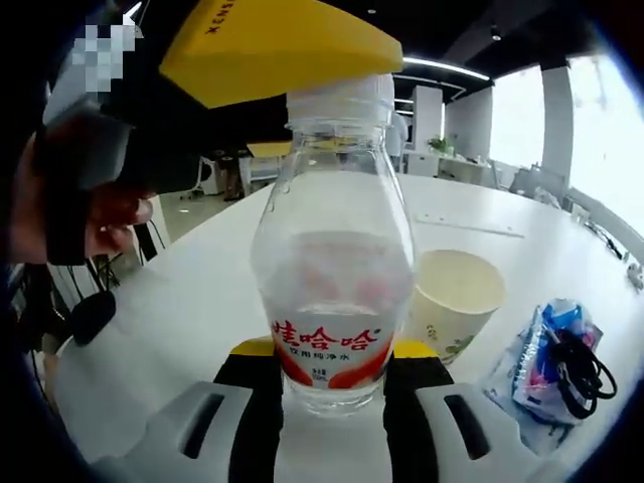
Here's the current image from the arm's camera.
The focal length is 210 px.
What's the distance between the white table located at (x=201, y=292) and the cap located at (x=340, y=99), in millimetres? Return JSON.
=> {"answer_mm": 252}
Of the cap located at (x=340, y=99) and pixel (x=403, y=110), which lies nearer to the camera? Return JSON.
=> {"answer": "cap located at (x=340, y=99)"}
Let me know the depth of pixel (x=455, y=216). Answer in millimetres. Return JSON.
=> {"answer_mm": 433}
